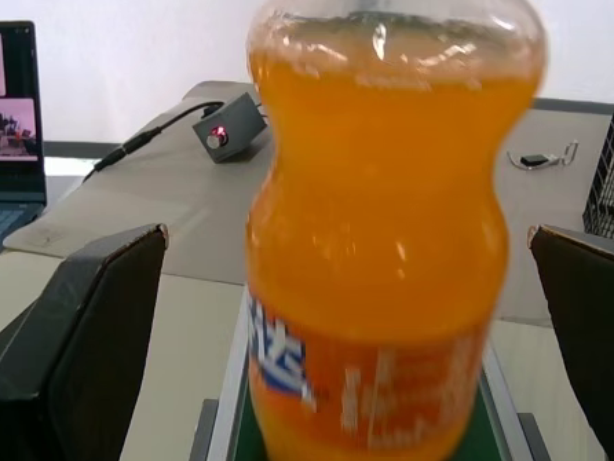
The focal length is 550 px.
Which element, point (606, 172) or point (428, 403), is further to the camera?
point (606, 172)

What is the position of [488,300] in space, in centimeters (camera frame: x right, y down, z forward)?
(3.9, 1.5, 11.6)

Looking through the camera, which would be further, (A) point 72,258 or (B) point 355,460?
(B) point 355,460

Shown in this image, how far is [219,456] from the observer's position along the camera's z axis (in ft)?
0.545

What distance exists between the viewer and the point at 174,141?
22.36 inches

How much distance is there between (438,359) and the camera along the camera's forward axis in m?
0.120

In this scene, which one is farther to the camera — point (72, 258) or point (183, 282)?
point (183, 282)

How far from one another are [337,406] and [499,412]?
0.078 meters

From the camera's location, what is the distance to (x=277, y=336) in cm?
12.7

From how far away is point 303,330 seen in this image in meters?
0.118

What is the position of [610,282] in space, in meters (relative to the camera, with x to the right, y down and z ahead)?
(0.044, 0.008, 0.079)

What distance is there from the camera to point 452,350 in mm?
120

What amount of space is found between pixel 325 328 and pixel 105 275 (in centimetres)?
5.2

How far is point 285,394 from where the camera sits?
0.134 meters

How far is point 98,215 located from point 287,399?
337mm

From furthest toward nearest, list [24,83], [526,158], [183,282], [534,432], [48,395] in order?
[24,83] → [526,158] → [183,282] → [534,432] → [48,395]

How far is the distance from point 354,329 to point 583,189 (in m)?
0.427

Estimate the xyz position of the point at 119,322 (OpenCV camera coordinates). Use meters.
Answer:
(-0.027, 0.013, 0.077)

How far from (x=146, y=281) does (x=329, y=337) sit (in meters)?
0.041

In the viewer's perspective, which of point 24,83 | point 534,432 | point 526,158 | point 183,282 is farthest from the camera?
point 24,83

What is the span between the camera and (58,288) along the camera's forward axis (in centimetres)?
7.2

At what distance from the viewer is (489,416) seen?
0.579 feet
